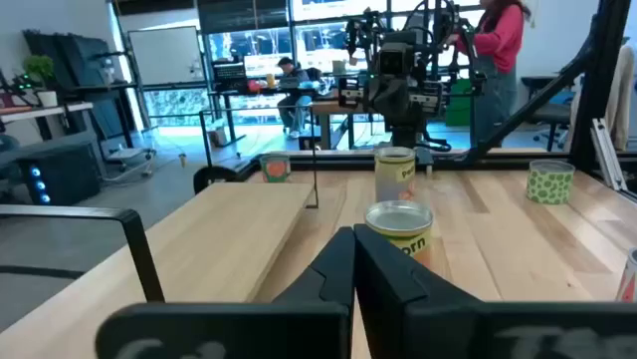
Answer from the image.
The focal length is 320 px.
The segment joining the corn can near [400, 228] and pixel [35, 34] has a length of 4.78 meters.
Taking depth into account, pixel [301, 18] and pixel [105, 19] are 2.65 meters apart.
The difference in camera distance, pixel [290, 34] minus the corn can near [400, 228], is 3.66 meters.
